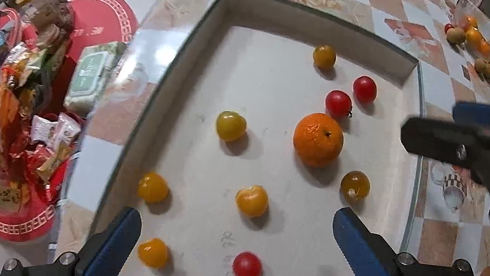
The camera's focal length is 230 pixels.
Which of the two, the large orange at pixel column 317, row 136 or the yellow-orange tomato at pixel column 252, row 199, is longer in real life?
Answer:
large orange
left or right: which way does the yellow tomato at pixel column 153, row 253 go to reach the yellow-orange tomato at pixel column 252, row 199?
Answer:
right
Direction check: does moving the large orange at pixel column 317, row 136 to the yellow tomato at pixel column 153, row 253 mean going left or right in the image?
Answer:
left
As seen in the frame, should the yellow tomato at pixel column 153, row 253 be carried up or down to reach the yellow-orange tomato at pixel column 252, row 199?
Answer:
up
